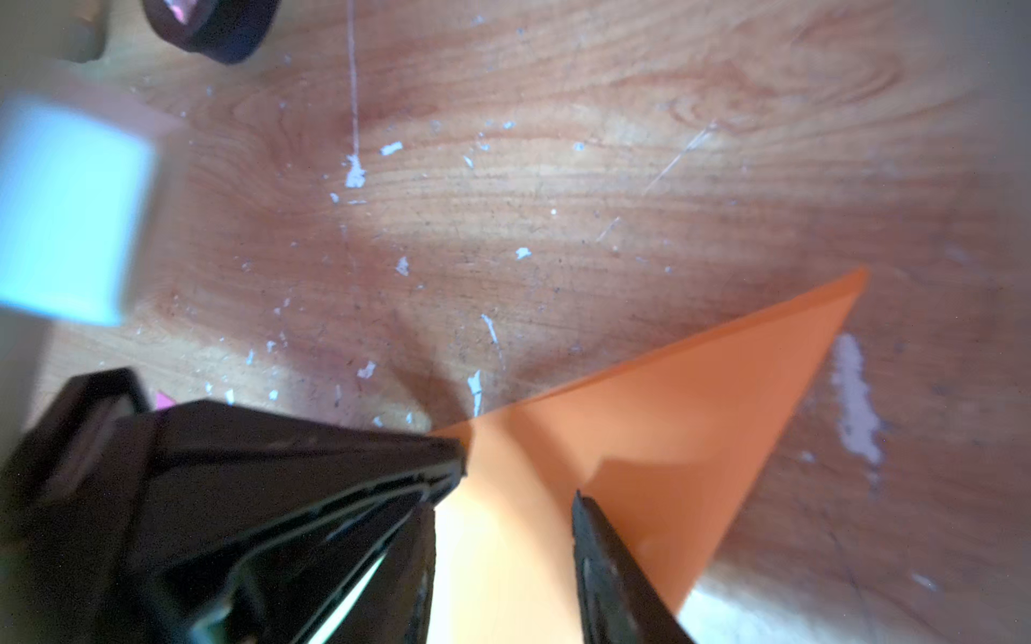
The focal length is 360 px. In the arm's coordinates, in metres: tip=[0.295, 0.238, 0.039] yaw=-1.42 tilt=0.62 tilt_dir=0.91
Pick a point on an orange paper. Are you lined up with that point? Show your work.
Orange paper: pixel (670, 401)
Spot straight below the gripper: (542, 479)
Gap right in the image ≈ 0.038 m
Gap up in the image ≈ 0.028 m
Image right, in the arm's axes = (cos(yaw), sin(yaw)) = (cos(-1.42), sin(-1.42)) = (0.150, -0.989)
Image up, in the arm's axes = (-sin(yaw), cos(yaw)) = (0.989, 0.150)
Move = gap right × image right + gap up × image up = 0.038 × (0.150, -0.989) + 0.028 × (0.989, 0.150) = (0.033, -0.033) m
Target = tip + move = (0.295, 0.238) + (0.033, -0.033) = (0.328, 0.205) m
Length of the move = √(0.033² + (-0.033)²) = 0.047 m
Lined up (within 0.02 m)? 0.047 ≥ 0.02, so no
